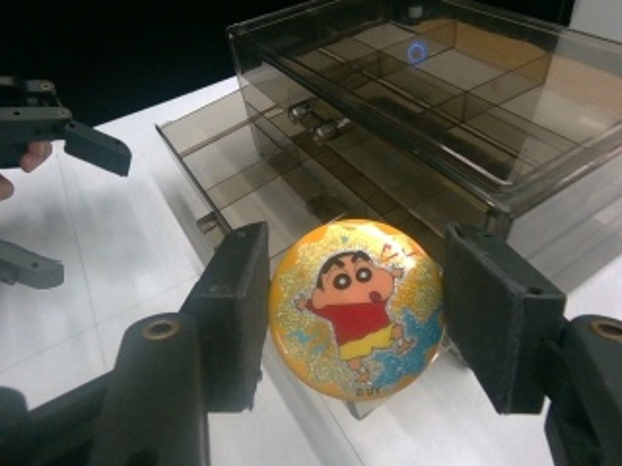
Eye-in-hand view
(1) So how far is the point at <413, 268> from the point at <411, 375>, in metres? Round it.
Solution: 0.02 metres
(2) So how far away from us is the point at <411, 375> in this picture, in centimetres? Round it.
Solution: 9 centimetres
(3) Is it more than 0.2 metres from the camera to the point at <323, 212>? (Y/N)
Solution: Y
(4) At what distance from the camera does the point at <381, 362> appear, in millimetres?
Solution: 88 millimetres
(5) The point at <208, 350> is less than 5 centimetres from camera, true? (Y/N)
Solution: N
